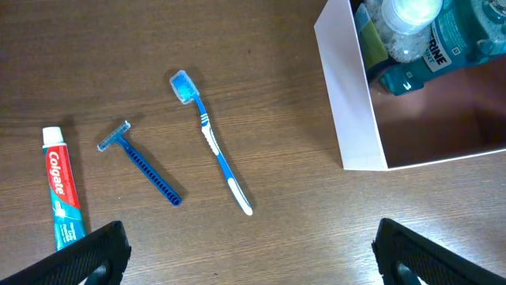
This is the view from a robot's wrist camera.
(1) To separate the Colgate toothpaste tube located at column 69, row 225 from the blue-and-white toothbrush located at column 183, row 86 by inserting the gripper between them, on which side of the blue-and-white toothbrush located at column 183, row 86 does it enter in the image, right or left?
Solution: Left.
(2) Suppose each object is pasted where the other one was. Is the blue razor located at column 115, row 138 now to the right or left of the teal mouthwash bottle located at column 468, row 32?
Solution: Right.
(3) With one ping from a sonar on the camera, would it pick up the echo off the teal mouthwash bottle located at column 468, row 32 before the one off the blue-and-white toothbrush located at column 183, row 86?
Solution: Yes.
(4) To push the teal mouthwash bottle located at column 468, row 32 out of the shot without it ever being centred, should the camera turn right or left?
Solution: Left.
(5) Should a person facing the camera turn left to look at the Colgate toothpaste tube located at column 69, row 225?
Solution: No.
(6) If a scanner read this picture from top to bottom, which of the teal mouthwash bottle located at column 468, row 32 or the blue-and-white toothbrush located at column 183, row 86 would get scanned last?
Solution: The blue-and-white toothbrush.
